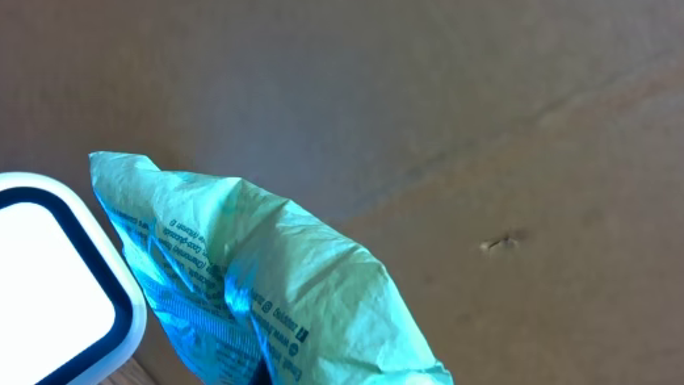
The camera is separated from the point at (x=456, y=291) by 20.1 cm.
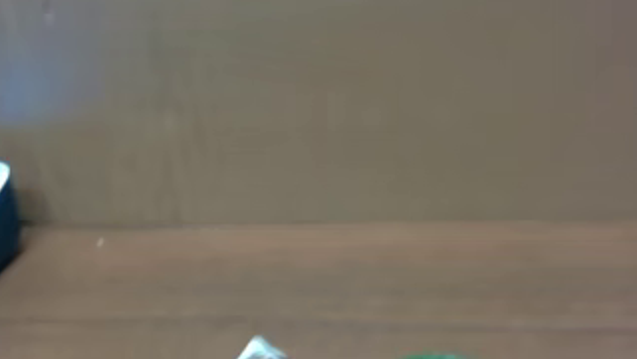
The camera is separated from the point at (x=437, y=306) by 51.7 cm.
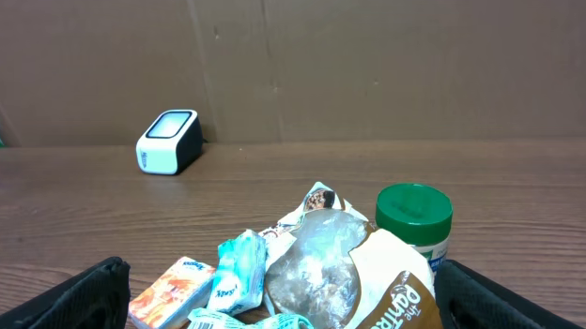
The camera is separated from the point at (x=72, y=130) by 76.5 cm.
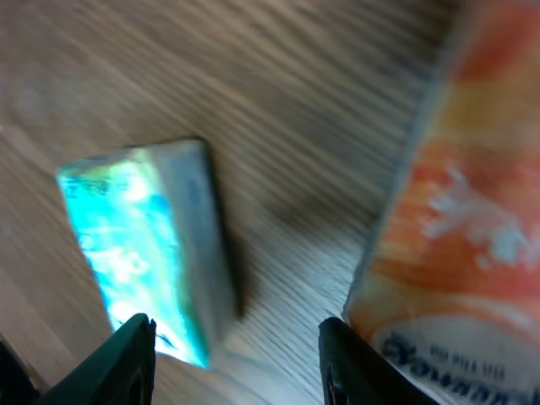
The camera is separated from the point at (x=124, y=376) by 7.0 cm.
